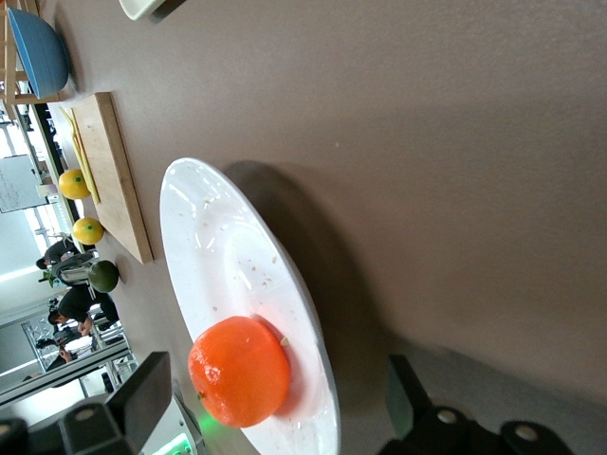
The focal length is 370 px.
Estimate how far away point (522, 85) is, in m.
0.099
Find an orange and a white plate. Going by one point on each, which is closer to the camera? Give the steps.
Orange: pixel (237, 362), depth ≈ 22.7 cm
White plate: pixel (230, 269), depth ≈ 27.7 cm
Comparison: 22.7 < 27.7
Answer: orange
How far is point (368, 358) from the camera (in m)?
0.189
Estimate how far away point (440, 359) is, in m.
0.151
